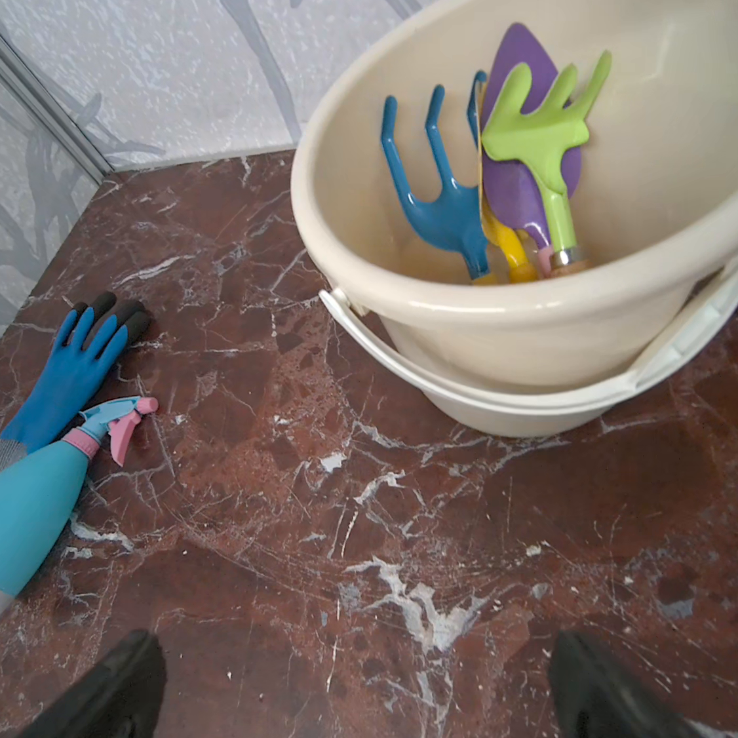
Input: Hand placement for shoving the blue fork located at (x=445, y=219) away from the gripper: right or left side of it, from the camera's view?
Output: left
Input: From the camera's view, which side of the blue fork located at (x=445, y=219), right or left, is farther from the gripper?
Output: right
Input: If the image were flipped top to bottom before planning, on which side, left or right, would the bucket located at (x=716, y=116) appear?
Output: right
